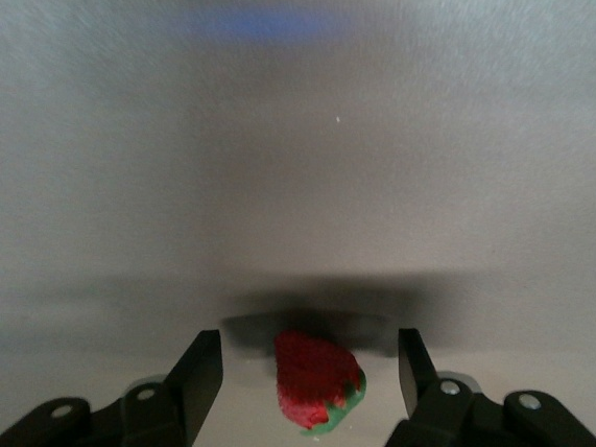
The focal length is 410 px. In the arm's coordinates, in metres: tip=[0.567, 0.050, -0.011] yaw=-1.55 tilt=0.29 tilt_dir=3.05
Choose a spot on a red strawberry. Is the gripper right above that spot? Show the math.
Red strawberry: pixel (320, 376)
Where the gripper would land: (310, 345)
Offset right in the picture ~ 0.006 m
Offset up in the picture ~ 0.008 m, ignoring height (the point only appears below the landing spot because of the viewpoint)
Picture right, in the arm's axes = (cos(yaw), sin(yaw)) = (cos(-1.55), sin(-1.55)) = (0.021, -1.000)
Picture up, in the arm's axes = (-sin(yaw), cos(yaw)) = (1.000, 0.021)
Move = offset right * picture right + offset up * picture up = 0.006 * (0.021, -1.000) + 0.008 * (1.000, 0.021) = (0.008, -0.006) m
Target = tip + move = (0.567, 0.050) + (0.008, -0.006) = (0.575, 0.044) m
Distance to move = sqrt(0.008**2 + (-0.006)**2) = 0.010 m
Lined up (within 0.02 m)? 0.010 < 0.02, so yes
